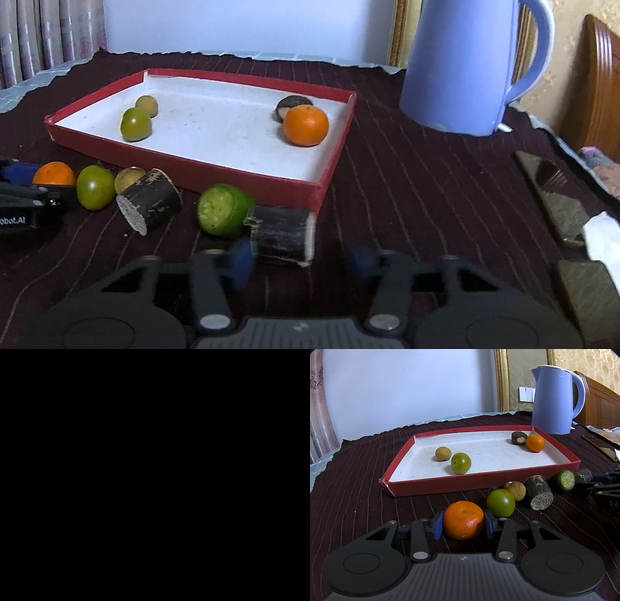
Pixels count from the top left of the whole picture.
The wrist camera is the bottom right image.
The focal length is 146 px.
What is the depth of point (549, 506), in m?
0.166
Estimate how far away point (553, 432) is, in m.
0.383
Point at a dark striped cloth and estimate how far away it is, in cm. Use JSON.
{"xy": [358, 494], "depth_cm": 21.8}
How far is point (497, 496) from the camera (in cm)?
15.4
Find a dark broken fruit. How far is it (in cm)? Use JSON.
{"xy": [518, 437], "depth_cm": 30.2}
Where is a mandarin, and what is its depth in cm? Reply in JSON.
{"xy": [463, 519], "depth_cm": 12.5}
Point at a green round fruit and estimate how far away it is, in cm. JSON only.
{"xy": [500, 503], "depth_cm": 15.1}
